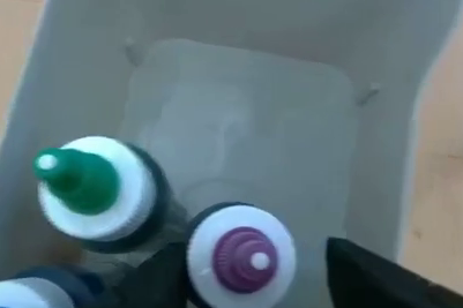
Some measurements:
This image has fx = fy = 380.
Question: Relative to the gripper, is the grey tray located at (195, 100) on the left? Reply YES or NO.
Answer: YES.

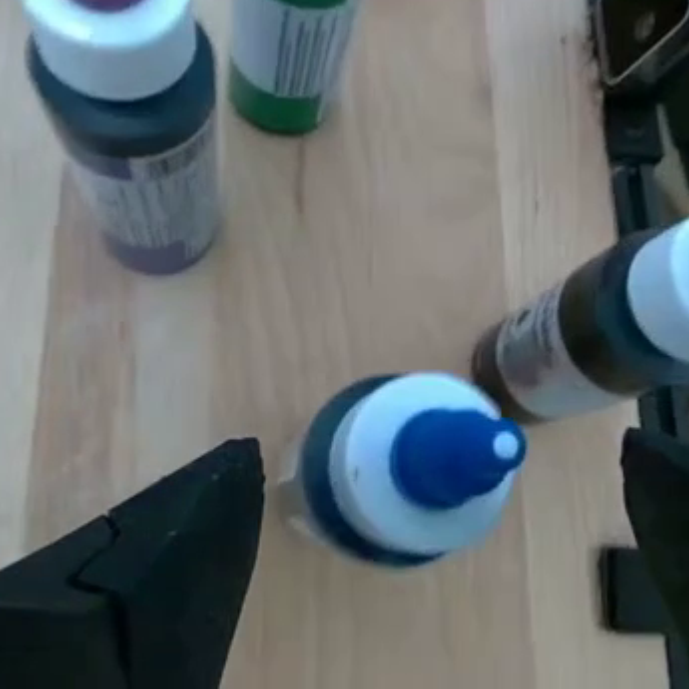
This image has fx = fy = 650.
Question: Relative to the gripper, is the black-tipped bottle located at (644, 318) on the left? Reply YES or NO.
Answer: NO.

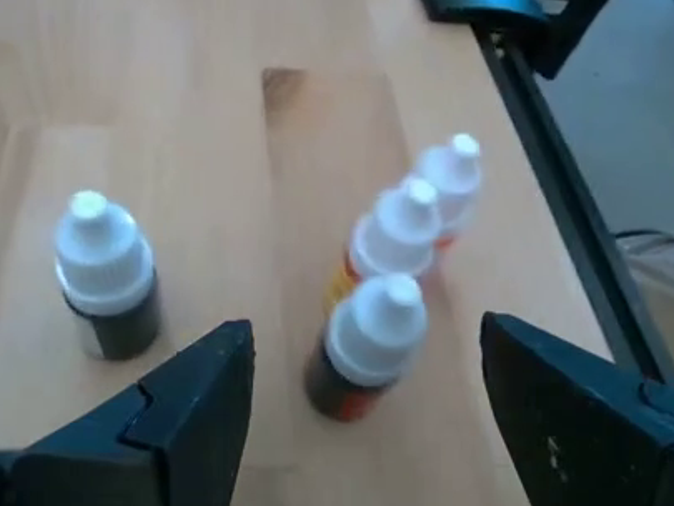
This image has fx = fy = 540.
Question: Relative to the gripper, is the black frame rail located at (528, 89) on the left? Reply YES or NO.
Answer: NO.

